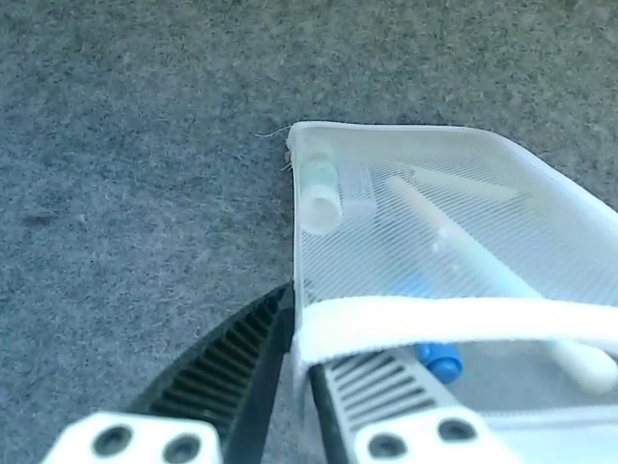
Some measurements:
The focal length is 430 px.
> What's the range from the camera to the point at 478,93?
0.288 m
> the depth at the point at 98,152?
0.287 m
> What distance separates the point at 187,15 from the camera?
0.301 m
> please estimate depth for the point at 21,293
0.274 m
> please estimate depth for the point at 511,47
0.293 m
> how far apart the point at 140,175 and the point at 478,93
0.228 m
